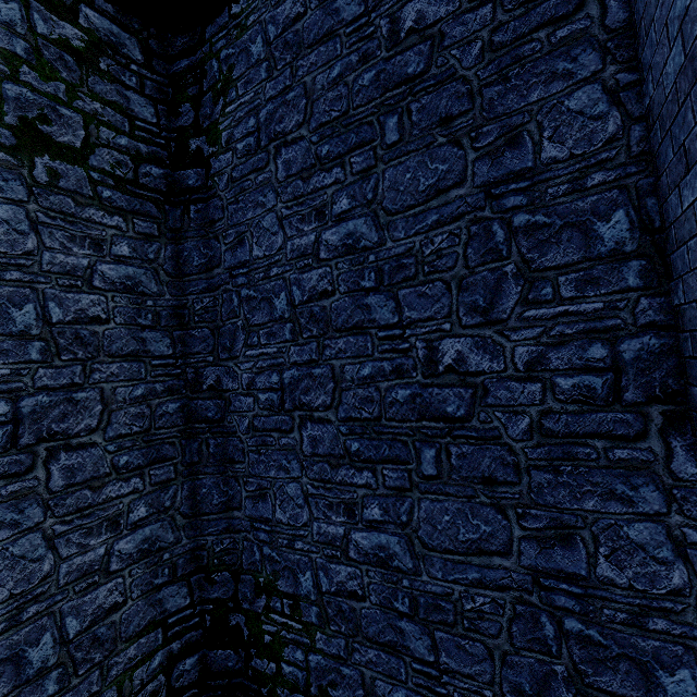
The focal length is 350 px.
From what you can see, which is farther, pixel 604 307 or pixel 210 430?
pixel 210 430

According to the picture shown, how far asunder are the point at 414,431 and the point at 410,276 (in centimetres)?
162

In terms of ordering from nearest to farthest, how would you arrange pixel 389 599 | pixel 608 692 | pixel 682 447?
pixel 682 447, pixel 608 692, pixel 389 599

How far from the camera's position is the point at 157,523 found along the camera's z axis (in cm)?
475

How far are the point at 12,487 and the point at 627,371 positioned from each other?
580cm

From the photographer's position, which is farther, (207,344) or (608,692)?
(207,344)

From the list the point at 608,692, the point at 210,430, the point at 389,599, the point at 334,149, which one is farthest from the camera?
the point at 210,430

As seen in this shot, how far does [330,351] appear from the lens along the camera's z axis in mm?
4148

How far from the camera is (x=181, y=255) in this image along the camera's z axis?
5.29 metres

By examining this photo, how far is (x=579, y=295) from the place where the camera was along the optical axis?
9.49ft

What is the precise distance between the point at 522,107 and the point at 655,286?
1909 millimetres

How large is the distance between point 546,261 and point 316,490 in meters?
3.49

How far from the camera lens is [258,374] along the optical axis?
4.74 meters

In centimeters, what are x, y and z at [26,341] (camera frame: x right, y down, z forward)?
(-348, -8, 377)

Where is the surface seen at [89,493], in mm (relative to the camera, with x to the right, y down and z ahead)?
(-3053, 1716, 4113)

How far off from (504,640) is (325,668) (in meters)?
2.31

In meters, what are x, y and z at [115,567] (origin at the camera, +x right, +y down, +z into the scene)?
(-2.84, 2.68, 4.26)

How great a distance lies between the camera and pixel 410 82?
11.9 feet

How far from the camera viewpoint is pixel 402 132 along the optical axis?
3680mm

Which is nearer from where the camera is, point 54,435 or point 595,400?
point 595,400

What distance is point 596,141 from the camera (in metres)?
2.83

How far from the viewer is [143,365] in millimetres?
4812

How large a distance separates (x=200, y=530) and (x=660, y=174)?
6.39 m
